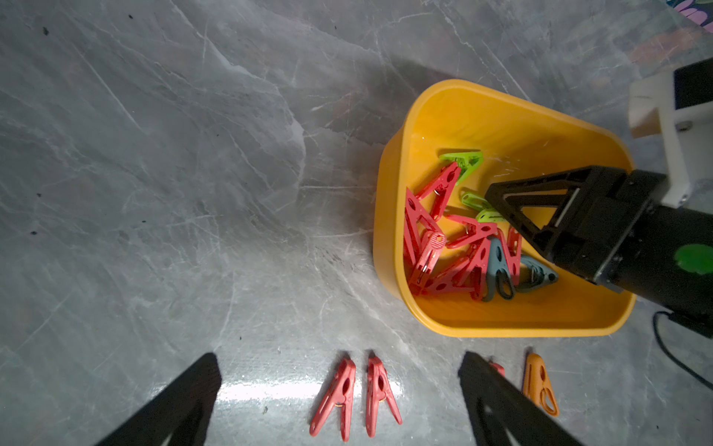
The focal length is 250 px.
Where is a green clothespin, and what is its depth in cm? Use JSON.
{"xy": [488, 216], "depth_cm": 24.3}
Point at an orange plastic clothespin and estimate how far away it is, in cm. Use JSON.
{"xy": [538, 391], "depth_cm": 25.1}
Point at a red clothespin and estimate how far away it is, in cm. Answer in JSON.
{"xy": [380, 392], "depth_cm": 20.2}
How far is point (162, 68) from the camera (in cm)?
17.9
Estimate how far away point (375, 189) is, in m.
0.223
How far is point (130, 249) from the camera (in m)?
0.168
